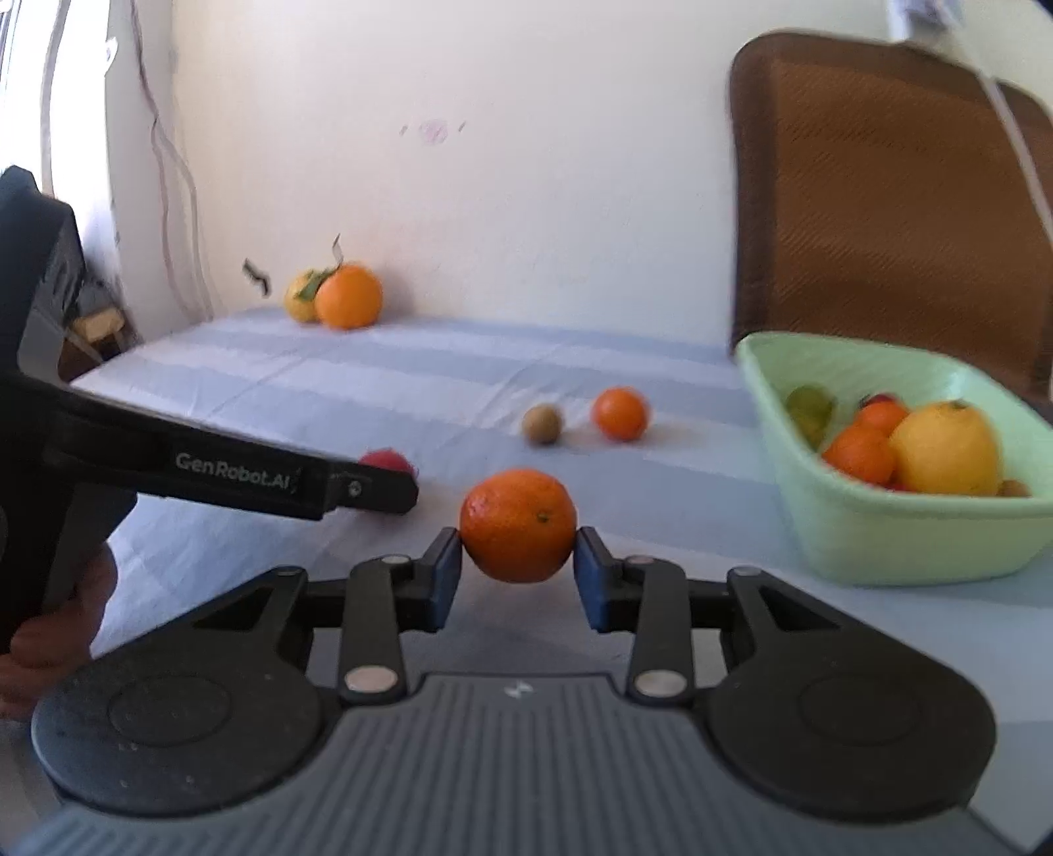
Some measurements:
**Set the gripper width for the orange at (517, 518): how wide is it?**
3.2cm

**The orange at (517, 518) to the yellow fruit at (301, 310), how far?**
51.7cm

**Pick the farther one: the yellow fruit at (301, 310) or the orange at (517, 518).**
the yellow fruit

